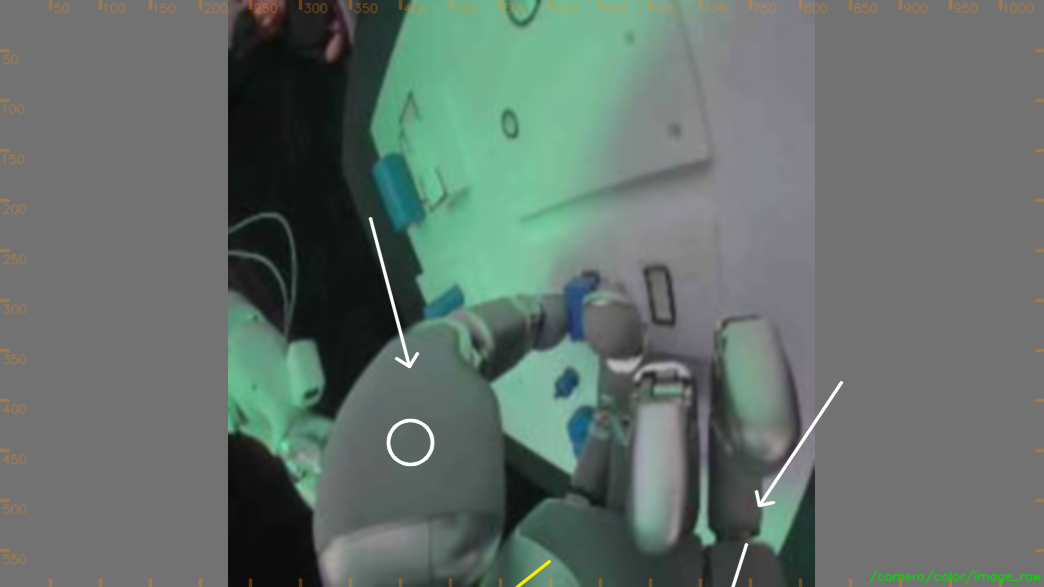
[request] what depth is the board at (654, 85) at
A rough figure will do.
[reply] roughly 80 mm
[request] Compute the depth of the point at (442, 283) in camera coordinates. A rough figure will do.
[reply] roughly 300 mm
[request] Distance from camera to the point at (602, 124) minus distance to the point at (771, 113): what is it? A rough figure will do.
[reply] roughly 42 mm
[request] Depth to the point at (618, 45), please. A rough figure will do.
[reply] roughly 83 mm
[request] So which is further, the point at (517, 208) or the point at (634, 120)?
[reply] the point at (517, 208)
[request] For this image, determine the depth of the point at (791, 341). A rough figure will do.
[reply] roughly 73 mm
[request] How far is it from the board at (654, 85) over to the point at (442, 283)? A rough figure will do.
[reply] roughly 261 mm
